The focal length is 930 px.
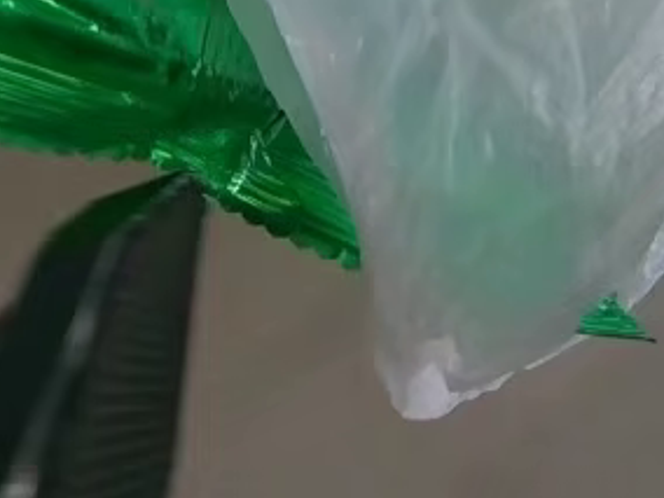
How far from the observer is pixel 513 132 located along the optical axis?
0.103 m

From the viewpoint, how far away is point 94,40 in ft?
0.322

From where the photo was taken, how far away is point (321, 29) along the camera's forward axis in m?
0.103

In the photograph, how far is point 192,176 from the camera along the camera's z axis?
4.21 inches

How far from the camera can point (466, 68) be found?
10.2cm

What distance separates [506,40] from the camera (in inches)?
4.04

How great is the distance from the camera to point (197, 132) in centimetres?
10.5

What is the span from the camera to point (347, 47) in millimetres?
103

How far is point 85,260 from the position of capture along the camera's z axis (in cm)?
8.1
